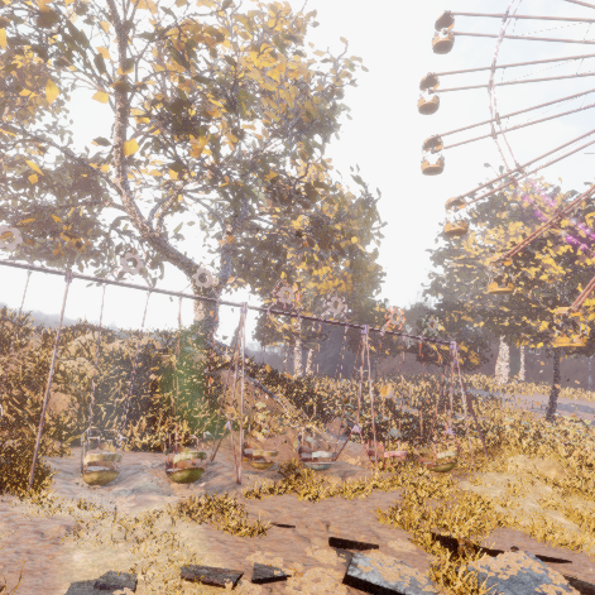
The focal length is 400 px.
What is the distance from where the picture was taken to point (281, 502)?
38.9ft

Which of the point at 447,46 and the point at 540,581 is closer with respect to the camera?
the point at 540,581

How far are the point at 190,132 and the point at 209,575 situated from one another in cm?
1906

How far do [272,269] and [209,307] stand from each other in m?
18.7

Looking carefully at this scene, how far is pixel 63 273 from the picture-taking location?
12314 millimetres

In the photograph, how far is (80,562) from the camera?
7.22 m

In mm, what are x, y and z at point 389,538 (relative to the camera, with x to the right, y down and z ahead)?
(2313, 6134, 10148)

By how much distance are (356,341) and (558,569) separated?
157 ft

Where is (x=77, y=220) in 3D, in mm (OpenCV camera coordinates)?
(-24020, -8302, 43397)

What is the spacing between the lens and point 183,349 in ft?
81.0

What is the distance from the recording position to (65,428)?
52.5 ft

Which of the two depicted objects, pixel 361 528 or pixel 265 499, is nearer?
pixel 361 528

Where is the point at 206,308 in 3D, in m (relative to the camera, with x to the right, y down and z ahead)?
(-6.97, 0.92, 30.40)

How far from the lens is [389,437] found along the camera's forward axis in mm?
26827

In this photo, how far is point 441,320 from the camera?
4679 cm

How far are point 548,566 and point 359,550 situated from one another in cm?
460

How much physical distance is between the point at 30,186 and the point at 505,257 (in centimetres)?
4055

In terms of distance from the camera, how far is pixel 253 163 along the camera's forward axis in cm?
2706

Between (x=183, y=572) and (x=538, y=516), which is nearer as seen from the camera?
(x=183, y=572)

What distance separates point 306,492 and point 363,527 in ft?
6.84

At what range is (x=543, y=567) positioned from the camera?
29.2 ft

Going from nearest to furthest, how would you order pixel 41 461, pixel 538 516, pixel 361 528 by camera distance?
1. pixel 361 528
2. pixel 41 461
3. pixel 538 516

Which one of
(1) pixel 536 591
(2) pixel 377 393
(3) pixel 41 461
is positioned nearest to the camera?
(1) pixel 536 591
